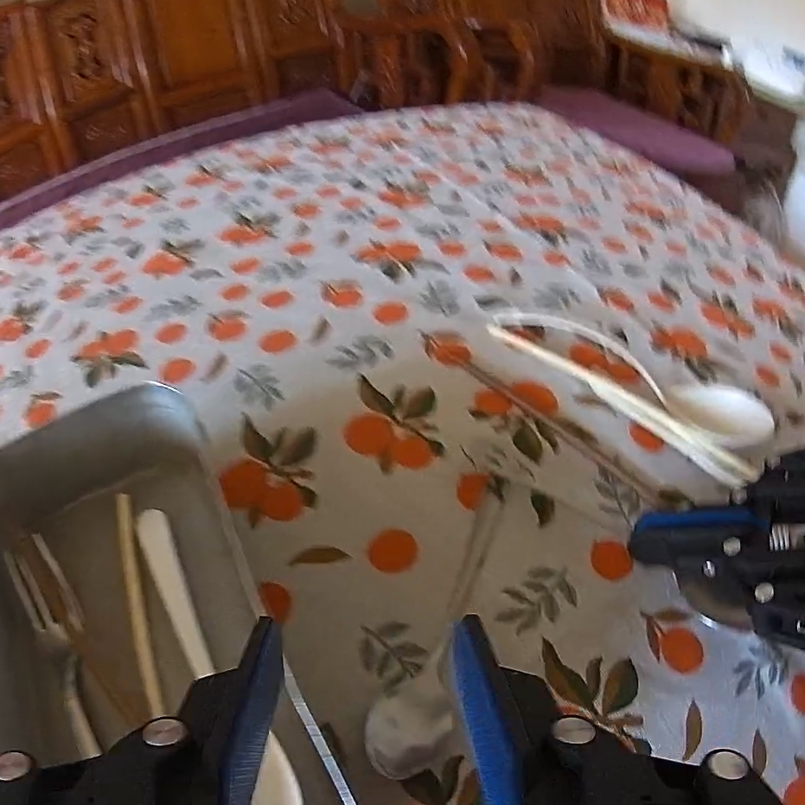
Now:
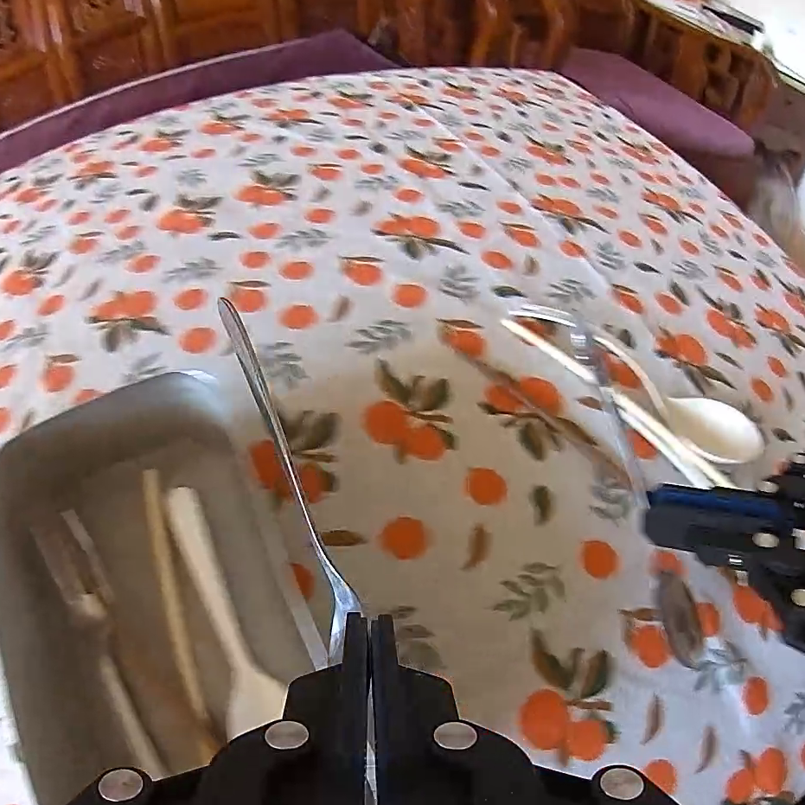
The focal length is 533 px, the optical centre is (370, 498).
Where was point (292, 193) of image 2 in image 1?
[273, 231]
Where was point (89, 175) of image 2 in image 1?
[78, 230]
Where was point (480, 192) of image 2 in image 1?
[459, 215]
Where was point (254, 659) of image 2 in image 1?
hidden
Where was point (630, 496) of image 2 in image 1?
[639, 491]
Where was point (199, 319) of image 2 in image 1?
[179, 351]
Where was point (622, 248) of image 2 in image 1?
[608, 255]
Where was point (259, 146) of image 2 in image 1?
[241, 192]
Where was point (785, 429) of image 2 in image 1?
[797, 411]
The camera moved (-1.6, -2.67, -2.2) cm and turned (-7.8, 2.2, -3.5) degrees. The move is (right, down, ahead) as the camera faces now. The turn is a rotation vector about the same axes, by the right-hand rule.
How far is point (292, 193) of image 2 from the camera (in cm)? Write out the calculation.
In image 1: (273, 231)
Lens distortion: too large to triangulate
Depth: about 36.7 cm
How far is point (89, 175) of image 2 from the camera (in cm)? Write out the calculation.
In image 1: (78, 230)
Lens distortion: too large to triangulate
Depth: about 39.7 cm
